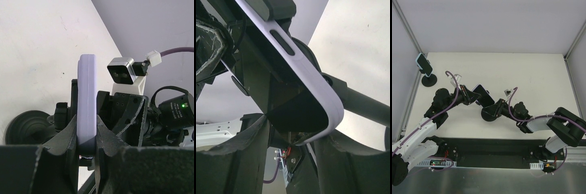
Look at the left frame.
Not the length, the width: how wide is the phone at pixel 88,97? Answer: 12mm
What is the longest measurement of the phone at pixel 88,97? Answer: 73mm
